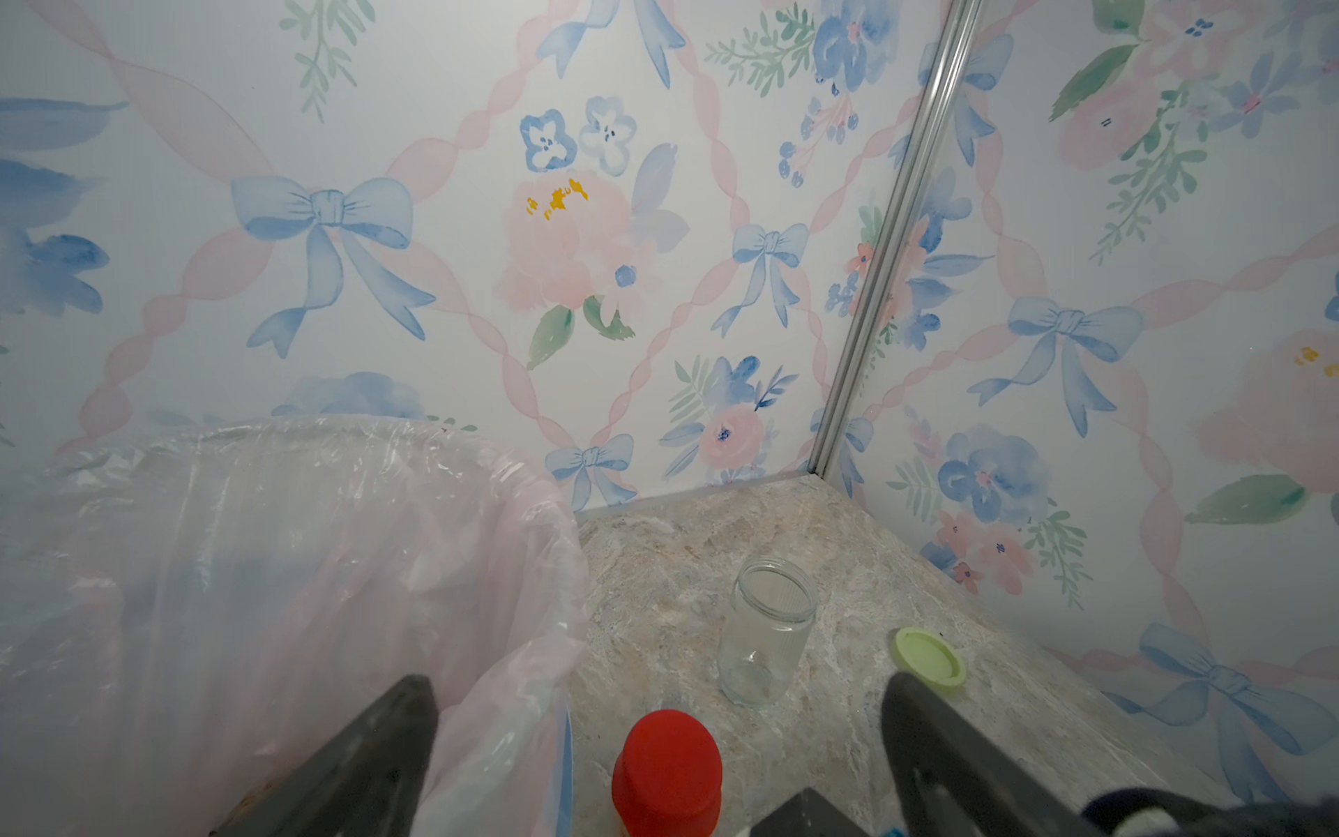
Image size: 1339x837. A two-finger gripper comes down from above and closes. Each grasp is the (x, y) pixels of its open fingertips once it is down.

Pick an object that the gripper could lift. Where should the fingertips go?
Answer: [[727, 591], [815, 633]]

